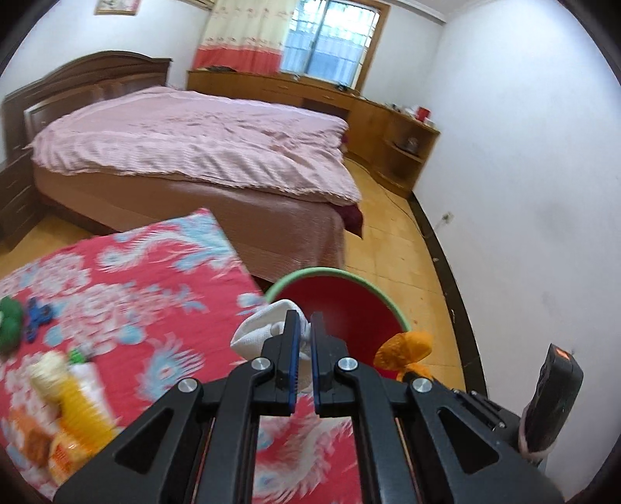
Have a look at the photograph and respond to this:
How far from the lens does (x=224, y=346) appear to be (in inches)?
9.52

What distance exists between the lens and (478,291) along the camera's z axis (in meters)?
1.028

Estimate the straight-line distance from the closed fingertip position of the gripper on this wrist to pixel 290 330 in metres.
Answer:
0.033

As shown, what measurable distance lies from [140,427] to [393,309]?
15.49 inches

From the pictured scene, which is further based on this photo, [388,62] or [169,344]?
[388,62]

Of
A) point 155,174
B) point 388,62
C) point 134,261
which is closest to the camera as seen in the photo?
point 134,261

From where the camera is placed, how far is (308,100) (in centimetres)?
245.2

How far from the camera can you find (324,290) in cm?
41.8

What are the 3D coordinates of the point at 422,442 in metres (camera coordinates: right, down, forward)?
(0.032, 0.051, 0.045)

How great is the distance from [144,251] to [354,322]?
399 millimetres

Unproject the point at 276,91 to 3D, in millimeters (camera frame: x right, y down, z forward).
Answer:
(-382, -2024, 2396)

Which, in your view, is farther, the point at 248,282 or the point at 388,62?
the point at 388,62

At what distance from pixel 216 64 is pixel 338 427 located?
11.877 feet

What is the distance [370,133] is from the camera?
244.4cm

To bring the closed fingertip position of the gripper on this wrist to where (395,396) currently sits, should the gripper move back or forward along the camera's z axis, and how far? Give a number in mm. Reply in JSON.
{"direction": "back", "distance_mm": 66}

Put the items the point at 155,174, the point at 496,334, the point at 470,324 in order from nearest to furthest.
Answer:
the point at 155,174 → the point at 496,334 → the point at 470,324

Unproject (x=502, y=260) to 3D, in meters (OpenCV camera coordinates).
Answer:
(0.970, 0.018, 0.902)

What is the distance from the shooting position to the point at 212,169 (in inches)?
27.59

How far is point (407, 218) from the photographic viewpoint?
197.0cm

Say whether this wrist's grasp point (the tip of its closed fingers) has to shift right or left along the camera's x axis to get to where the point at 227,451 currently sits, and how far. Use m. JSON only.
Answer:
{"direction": "left", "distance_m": 0.019}

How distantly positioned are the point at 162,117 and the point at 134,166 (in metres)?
0.733

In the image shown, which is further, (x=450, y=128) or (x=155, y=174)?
(x=450, y=128)

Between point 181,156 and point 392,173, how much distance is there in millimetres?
2245

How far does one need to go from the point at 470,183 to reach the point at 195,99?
2.279m

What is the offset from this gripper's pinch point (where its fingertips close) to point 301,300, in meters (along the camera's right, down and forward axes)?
(-0.011, 0.040, 0.274)

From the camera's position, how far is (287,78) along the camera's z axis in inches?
95.10

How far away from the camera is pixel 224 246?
0.359 meters
